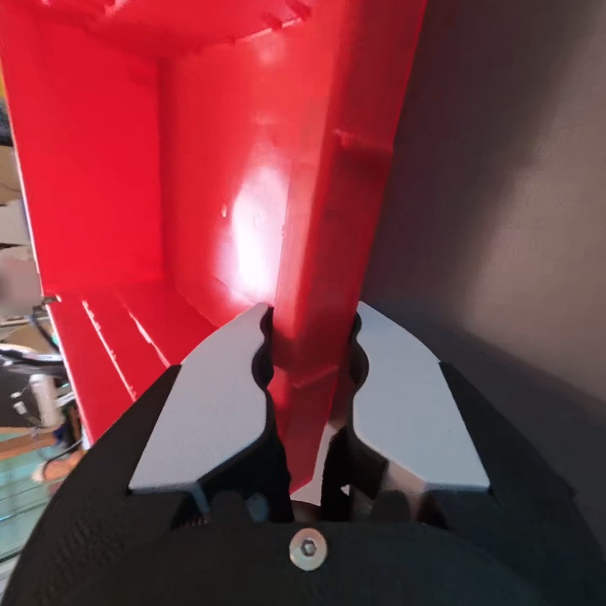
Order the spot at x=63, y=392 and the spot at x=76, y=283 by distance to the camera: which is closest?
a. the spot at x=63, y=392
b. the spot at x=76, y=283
b
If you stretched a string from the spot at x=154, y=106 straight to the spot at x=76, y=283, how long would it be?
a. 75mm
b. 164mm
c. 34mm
b
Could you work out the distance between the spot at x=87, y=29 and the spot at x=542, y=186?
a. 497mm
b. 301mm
b
